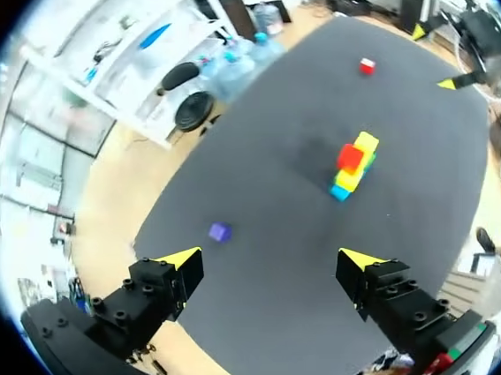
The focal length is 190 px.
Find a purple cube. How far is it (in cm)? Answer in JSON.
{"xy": [219, 231], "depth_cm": 35.2}
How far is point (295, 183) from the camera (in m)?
0.37
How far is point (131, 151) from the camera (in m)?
1.72
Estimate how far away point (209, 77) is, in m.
1.12
